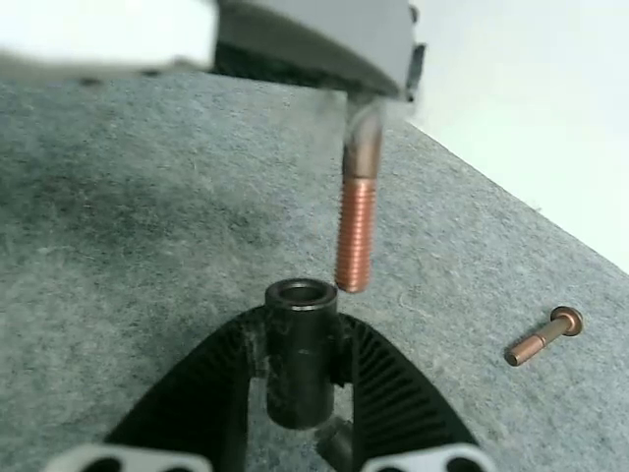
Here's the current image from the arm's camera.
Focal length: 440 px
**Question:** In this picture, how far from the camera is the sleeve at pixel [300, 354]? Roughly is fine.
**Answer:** The depth is 11 cm.

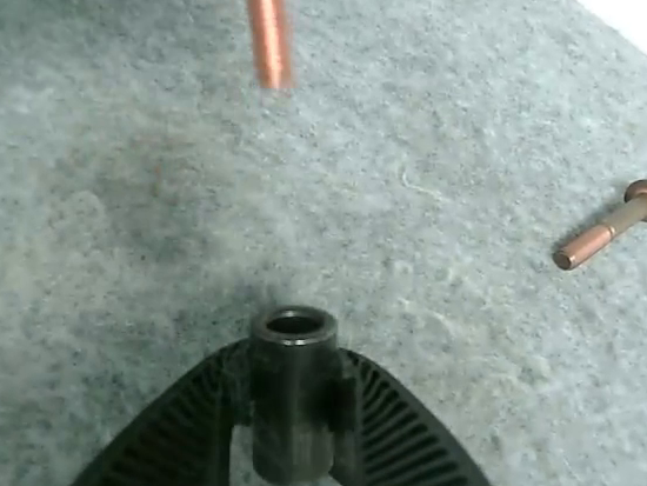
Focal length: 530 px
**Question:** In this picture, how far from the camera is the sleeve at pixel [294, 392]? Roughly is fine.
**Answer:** The depth is 11 cm.

